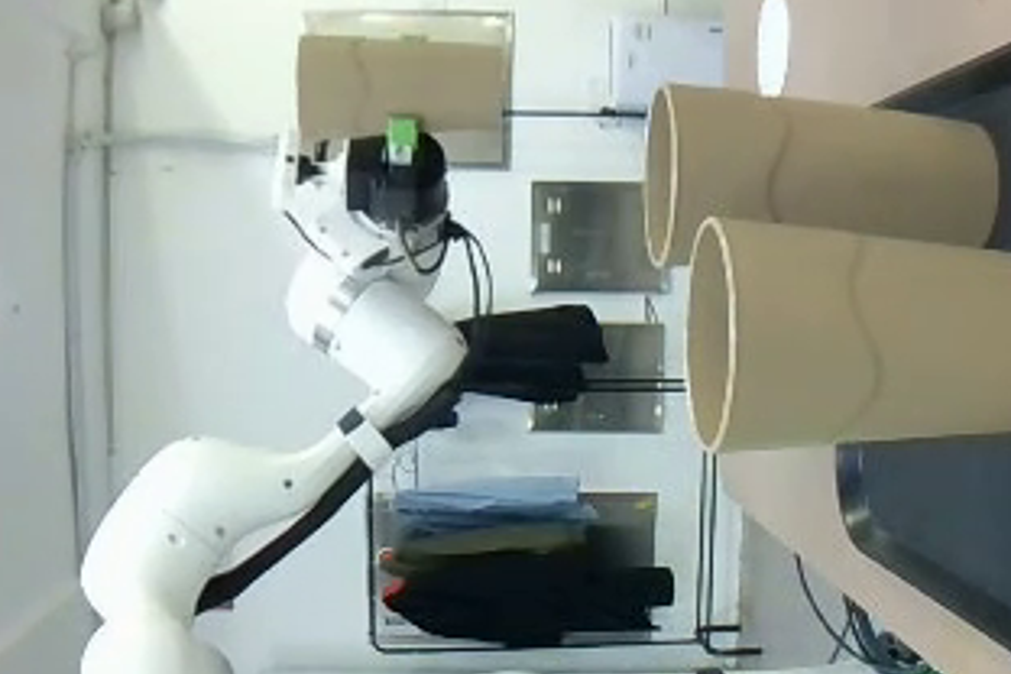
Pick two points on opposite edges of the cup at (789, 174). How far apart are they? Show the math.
Physical span ~ 16.7 cm
Endpoints: (646, 174), (996, 174)
Span in pixels = 996 - 646 = 350 px
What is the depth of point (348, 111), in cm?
411.8
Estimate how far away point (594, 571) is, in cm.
400.4
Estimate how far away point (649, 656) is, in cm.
427.6
